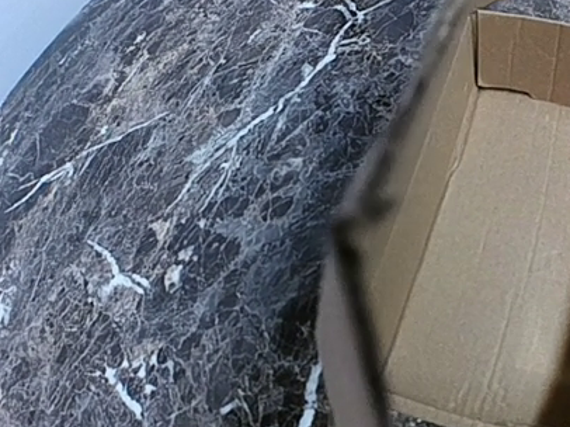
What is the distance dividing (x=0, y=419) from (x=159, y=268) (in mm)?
159

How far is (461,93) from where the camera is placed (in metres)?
0.22

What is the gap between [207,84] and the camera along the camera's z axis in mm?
338

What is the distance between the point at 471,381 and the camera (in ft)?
0.58

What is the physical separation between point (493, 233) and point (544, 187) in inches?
1.39

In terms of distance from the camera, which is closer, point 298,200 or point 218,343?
point 218,343

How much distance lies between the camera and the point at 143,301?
0.870ft

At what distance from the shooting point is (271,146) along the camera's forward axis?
0.935 ft

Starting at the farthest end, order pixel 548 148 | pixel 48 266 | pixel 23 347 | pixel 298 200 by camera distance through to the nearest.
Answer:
pixel 48 266
pixel 23 347
pixel 298 200
pixel 548 148

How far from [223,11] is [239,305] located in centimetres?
26.0

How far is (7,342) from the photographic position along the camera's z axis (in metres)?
0.29

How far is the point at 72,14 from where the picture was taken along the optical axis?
51.9 cm

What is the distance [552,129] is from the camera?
0.21 metres

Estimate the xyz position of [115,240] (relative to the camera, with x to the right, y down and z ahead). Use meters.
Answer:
(-0.109, 0.017, 0.296)

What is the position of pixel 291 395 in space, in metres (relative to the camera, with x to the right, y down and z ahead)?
(0.002, 0.082, 0.208)

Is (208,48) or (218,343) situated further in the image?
(208,48)

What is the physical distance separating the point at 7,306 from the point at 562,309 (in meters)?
0.35

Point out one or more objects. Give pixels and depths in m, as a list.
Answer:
- box [514,253]: 0.193 m
